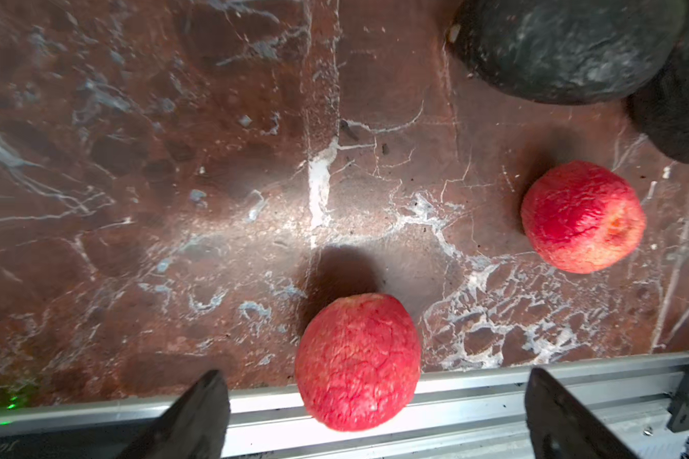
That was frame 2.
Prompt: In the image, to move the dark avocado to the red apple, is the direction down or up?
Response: down

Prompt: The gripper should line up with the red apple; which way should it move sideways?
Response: right

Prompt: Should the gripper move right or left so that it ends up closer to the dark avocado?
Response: right

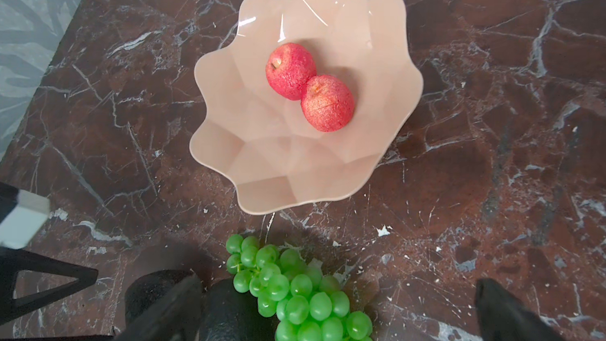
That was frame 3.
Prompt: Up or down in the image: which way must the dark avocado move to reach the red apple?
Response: up

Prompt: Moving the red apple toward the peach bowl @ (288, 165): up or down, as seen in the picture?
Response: down

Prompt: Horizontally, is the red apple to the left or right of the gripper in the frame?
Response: left

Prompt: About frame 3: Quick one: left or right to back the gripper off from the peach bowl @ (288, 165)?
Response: right

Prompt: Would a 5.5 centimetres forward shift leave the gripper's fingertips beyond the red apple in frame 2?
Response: no

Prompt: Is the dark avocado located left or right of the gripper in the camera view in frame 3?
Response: left

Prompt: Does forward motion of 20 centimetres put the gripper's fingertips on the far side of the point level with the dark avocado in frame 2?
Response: yes

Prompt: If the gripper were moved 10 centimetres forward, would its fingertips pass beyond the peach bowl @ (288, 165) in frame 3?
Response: no

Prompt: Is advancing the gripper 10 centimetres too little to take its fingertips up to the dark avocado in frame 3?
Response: no

